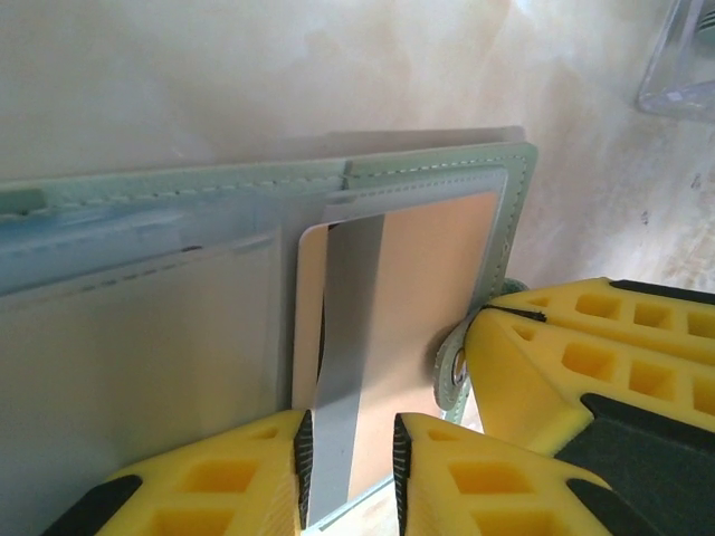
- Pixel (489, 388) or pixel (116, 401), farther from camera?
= pixel (489, 388)
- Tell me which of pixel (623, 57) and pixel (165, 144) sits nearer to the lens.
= pixel (165, 144)
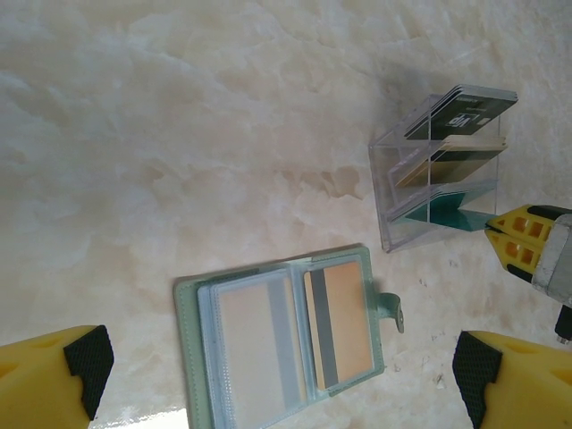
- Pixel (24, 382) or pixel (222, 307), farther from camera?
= pixel (222, 307)
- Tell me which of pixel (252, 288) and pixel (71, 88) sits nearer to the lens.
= pixel (71, 88)
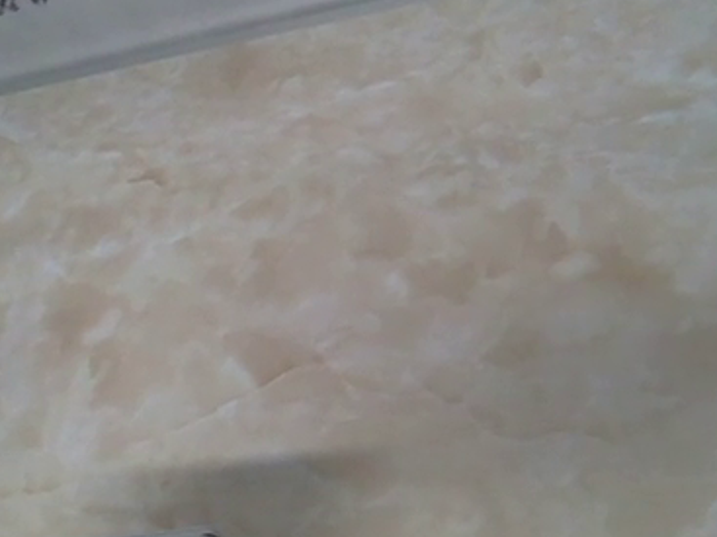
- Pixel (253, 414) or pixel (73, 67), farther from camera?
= pixel (73, 67)
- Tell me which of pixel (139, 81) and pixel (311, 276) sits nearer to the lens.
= pixel (311, 276)
